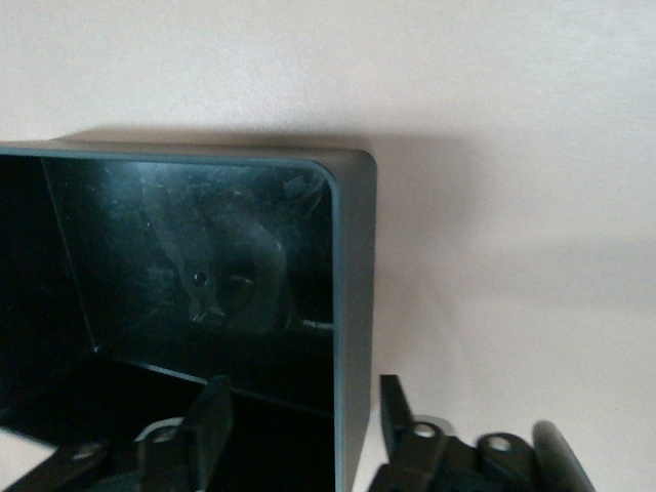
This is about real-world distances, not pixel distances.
- spatial distance the spot at pixel [598, 69] to the spot at pixel [261, 177]: 8.0 in.
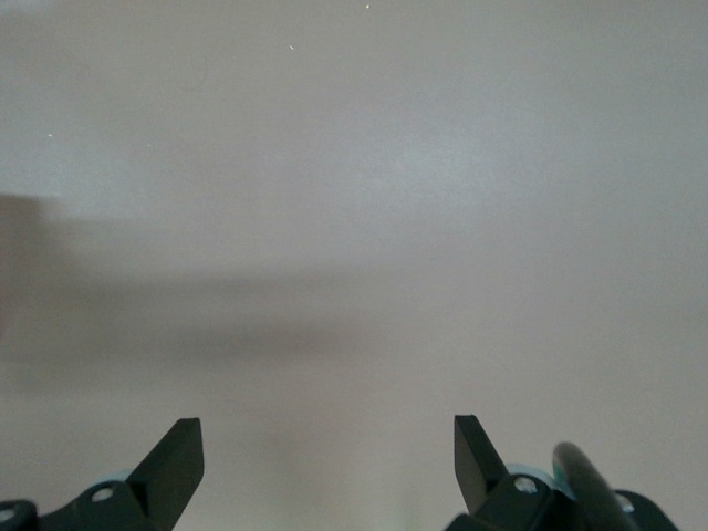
- spatial distance the spot at pixel [413, 97] to the spot at pixel [165, 125]: 13.9 in.
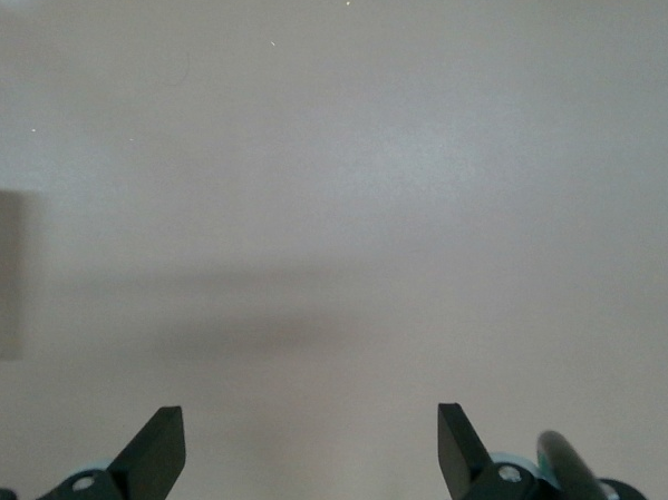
- spatial distance the spot at pixel [25, 30] to the spot at pixel [514, 214]: 29.3 in.
